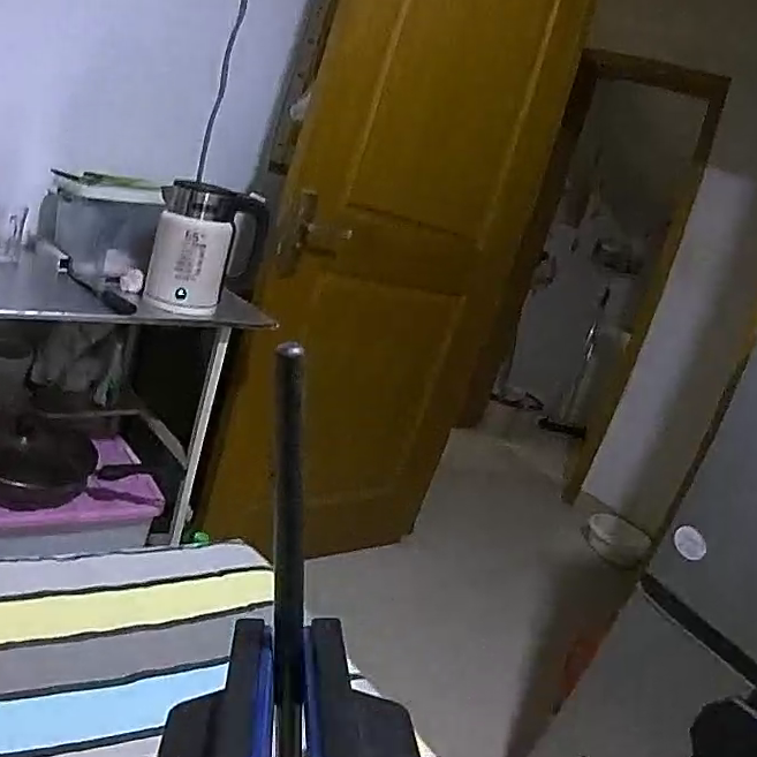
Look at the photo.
### To slip past the kettle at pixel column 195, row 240 without contact, should the gripper travel along the left or right part of the frame?
right

### Swinging the camera left or right: which one points it more away from the kettle?
right

